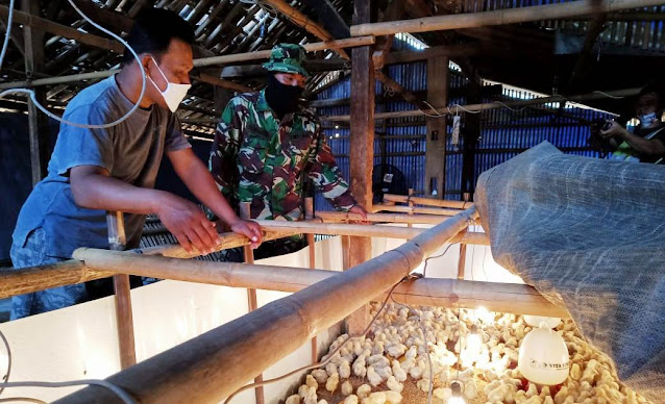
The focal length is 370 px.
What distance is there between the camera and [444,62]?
223 inches

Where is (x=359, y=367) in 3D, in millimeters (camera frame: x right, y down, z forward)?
(199, 1235, 2756)

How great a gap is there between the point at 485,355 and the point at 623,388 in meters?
0.86

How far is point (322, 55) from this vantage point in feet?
29.8

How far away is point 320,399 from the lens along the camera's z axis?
2.52 m

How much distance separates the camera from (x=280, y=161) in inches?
99.3

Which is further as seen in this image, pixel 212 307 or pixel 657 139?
pixel 657 139

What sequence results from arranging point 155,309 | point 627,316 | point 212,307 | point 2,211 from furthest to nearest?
1. point 2,211
2. point 212,307
3. point 155,309
4. point 627,316

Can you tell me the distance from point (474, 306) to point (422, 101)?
520 centimetres

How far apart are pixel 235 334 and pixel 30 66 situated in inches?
220

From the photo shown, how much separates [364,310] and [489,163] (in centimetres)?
738

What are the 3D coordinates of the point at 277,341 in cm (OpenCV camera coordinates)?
(-7, 18, 47)

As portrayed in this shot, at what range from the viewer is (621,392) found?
2.26 meters

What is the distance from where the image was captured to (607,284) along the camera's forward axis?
2.35 ft

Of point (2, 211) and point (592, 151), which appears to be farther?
point (592, 151)

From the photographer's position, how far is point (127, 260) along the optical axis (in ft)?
3.73

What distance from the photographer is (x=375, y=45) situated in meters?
3.19

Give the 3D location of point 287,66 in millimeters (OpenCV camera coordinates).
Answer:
(-281, -843, 2285)

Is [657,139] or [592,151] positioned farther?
[592,151]

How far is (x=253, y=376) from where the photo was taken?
1.35 ft

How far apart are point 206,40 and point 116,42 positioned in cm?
299

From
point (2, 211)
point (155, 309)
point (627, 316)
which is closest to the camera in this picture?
point (627, 316)

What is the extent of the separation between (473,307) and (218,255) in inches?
200
